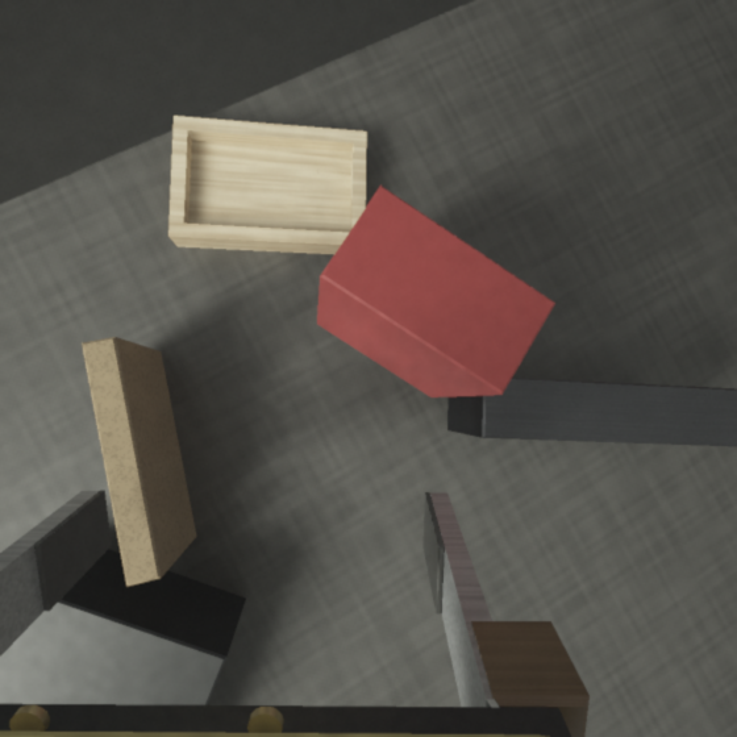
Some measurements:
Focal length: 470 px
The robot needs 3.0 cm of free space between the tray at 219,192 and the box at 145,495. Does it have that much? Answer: Yes.
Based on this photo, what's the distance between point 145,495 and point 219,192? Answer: Approximately 13.7 cm.
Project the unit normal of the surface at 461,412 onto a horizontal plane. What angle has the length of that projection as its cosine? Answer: Approximately 0°.
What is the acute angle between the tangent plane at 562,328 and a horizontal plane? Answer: Approximately 0°.
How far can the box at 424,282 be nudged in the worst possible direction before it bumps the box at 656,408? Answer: Approximately 0.3 cm.
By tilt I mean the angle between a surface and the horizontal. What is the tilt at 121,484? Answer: Approximately 0°.
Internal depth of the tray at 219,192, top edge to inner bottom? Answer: Approximately 0.8 cm.
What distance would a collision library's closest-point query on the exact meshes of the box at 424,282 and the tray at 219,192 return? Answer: Approximately 0.5 cm.
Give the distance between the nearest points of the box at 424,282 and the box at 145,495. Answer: Approximately 7.2 cm.
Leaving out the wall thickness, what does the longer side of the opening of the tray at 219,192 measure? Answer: Approximately 7.4 cm.
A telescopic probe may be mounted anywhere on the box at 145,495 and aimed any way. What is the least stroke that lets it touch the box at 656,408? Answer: Approximately 12.3 cm.
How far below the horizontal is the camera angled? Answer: Approximately 82°.
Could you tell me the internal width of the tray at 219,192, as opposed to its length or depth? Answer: Approximately 4.3 cm.
